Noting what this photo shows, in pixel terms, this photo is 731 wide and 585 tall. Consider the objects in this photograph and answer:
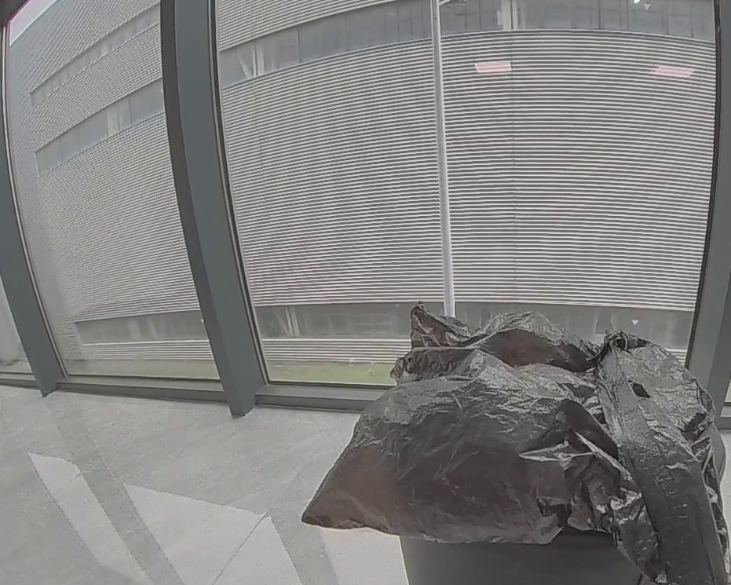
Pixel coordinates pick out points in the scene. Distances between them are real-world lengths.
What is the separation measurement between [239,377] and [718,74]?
1638mm

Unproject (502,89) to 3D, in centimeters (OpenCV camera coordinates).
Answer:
(31.1, -51.6, 95.6)

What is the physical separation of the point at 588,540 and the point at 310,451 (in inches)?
39.10

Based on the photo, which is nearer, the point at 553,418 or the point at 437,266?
the point at 553,418

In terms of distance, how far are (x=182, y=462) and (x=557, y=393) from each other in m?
1.226

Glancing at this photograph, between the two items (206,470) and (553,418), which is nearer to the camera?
(553,418)

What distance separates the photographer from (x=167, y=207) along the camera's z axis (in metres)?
1.447

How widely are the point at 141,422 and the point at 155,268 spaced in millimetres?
576

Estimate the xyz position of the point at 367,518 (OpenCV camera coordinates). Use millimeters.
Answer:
(-4, 143, 236)

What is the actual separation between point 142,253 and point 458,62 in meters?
1.276

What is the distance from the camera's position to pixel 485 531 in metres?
0.197

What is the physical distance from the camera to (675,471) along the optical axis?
0.179 meters

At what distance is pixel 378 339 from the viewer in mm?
1277

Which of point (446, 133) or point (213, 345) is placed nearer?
point (446, 133)

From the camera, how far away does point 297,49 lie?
1141 millimetres

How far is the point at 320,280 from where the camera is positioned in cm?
130.0

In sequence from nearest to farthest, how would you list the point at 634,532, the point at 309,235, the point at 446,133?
the point at 634,532, the point at 446,133, the point at 309,235

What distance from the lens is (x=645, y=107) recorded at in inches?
32.37

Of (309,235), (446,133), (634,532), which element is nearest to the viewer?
(634,532)

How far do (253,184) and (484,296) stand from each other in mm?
784

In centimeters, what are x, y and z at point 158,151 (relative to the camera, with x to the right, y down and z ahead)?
(-72.6, -50.7, 140.6)

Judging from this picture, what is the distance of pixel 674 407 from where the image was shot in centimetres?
25.8

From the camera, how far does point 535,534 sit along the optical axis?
18.7 centimetres
